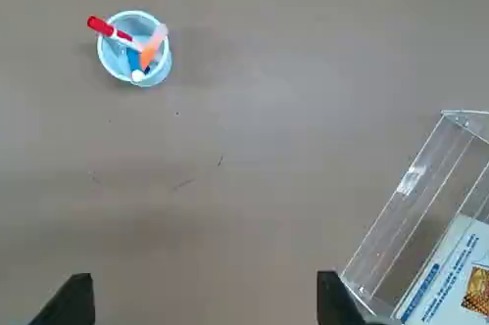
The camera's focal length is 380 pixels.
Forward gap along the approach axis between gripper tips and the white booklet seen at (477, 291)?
Roughly 27.5 cm.
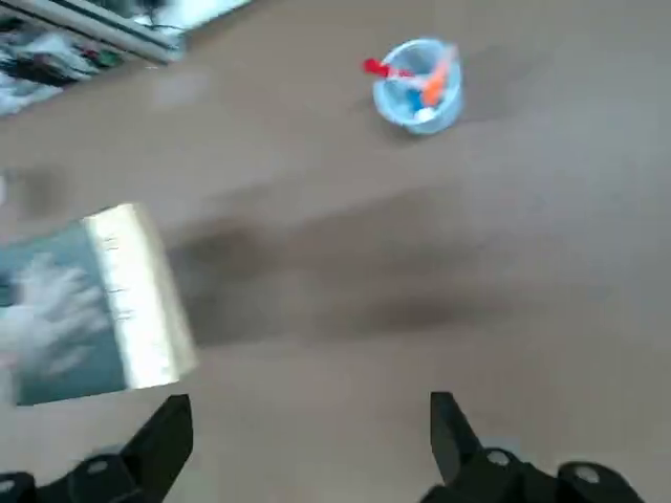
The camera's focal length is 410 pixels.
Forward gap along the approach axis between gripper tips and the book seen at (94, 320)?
Roughly 24.4 cm.
